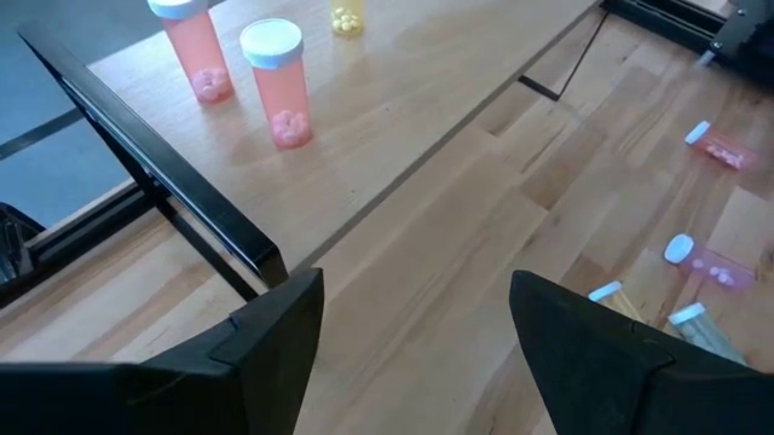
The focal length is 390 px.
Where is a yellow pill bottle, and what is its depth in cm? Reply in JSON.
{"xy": [347, 24], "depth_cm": 26.8}
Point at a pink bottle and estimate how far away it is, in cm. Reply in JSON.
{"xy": [211, 91], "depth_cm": 22.3}
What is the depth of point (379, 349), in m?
0.315
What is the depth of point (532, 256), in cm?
35.9
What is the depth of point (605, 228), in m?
0.378
